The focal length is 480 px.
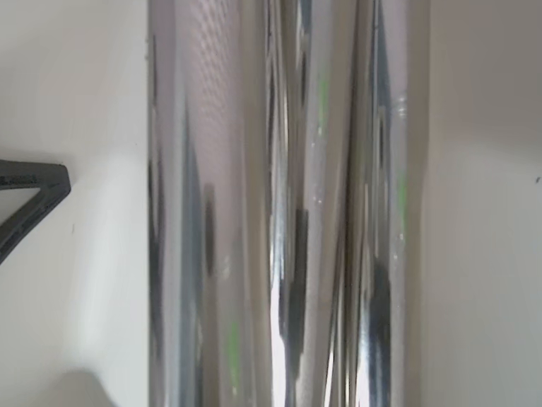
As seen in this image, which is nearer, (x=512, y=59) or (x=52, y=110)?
(x=512, y=59)

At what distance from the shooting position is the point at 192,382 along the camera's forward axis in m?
0.07

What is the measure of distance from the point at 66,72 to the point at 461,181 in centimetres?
16.8

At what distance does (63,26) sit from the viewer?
0.646ft

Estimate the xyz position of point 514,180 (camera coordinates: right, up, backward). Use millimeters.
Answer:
(70, 7, -161)

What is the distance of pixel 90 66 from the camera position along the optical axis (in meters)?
0.21

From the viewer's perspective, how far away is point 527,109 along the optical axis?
0.517ft

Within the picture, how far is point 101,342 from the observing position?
0.25m

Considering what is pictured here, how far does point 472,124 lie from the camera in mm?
163

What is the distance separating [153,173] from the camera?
0.247 ft

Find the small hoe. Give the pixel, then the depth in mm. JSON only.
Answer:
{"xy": [179, 174], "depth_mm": 73}

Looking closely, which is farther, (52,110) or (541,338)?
(52,110)

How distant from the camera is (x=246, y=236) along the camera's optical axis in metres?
0.07

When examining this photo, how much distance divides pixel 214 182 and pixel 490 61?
0.12 m

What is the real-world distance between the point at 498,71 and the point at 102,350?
0.21 m

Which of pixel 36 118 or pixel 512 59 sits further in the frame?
pixel 36 118

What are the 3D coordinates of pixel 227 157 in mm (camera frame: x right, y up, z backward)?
(-7, 7, -73)

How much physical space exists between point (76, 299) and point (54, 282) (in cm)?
1.7
